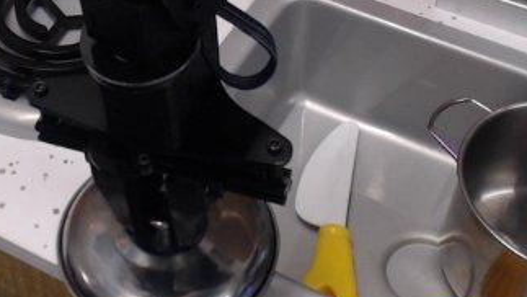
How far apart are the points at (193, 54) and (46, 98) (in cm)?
7.4
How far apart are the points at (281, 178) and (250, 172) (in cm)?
1.1
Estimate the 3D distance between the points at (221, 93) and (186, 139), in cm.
2.3
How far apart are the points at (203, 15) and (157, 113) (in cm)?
4.5
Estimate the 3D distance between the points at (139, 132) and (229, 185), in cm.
4.2
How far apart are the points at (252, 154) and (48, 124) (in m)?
0.085
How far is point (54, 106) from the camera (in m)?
0.365
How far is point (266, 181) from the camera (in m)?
0.357
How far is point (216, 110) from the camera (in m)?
0.357
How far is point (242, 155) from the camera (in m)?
0.344
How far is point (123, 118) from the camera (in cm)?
34.5
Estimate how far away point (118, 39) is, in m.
0.311
